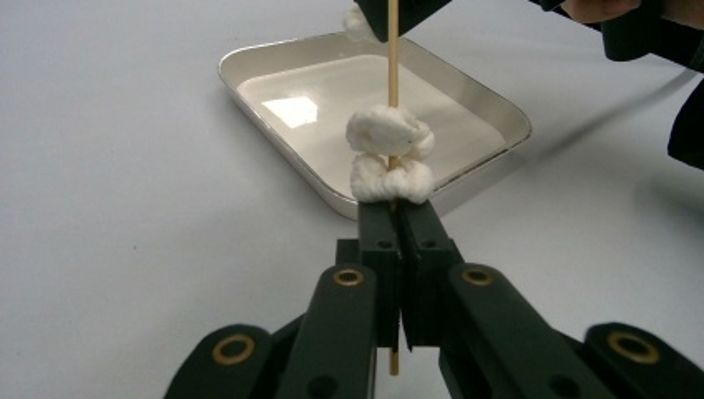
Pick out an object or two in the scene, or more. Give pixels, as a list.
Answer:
- skewer (394, 75)

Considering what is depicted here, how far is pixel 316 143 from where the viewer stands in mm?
197

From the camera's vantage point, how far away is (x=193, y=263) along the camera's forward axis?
13.8 cm

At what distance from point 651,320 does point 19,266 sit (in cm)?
25.1

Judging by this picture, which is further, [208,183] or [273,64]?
[273,64]

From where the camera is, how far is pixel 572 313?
151 millimetres

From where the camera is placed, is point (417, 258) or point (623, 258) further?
point (623, 258)

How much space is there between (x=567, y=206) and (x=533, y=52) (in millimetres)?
228

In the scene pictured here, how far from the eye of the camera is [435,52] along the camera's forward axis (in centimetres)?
31.7

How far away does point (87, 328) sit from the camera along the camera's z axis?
0.116m

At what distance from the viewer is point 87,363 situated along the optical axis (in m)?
0.109

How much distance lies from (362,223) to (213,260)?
0.082 m

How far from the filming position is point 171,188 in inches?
6.36

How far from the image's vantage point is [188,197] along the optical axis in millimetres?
160

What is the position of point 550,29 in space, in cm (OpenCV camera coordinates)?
(23.4, -20.1, 42.2)

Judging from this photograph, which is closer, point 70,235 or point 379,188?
point 379,188

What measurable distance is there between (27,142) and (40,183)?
3.1 cm

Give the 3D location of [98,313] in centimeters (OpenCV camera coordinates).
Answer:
(-8.5, 3.8, 12.0)
